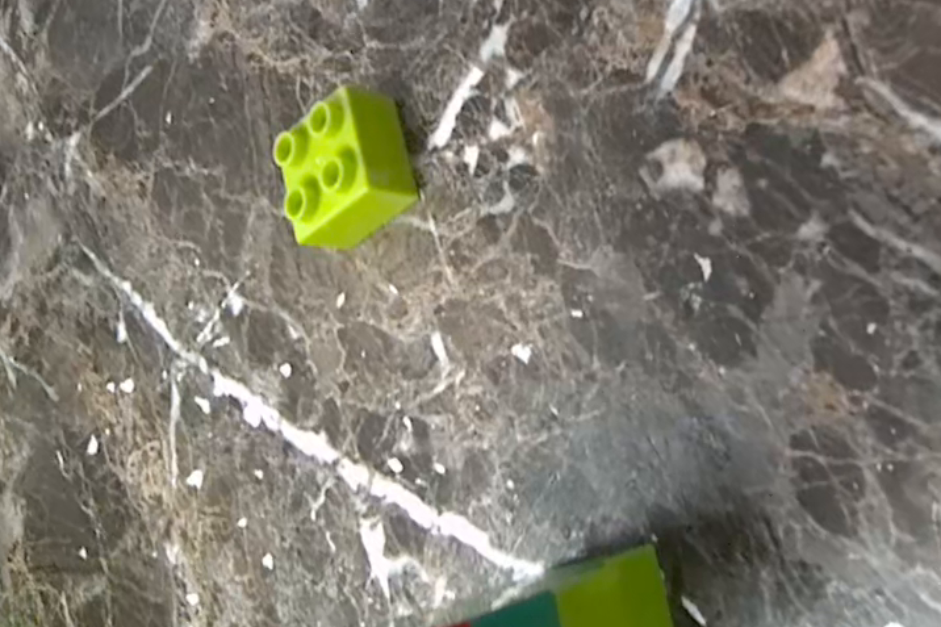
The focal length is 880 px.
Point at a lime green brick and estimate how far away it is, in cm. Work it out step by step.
Location: (344, 161)
Edge pixels: (324, 99), (361, 239)
Apparent size = sqrt((361 - 324)^2 + (239 - 99)^2) = 145 px
True size: about 3.8 cm
Distance from the camera = focal length * true size / apparent size = 880 * 3.8 / 145 = 23.1 cm
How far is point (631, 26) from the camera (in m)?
0.214
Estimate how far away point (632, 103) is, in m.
0.211
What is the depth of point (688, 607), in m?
0.187
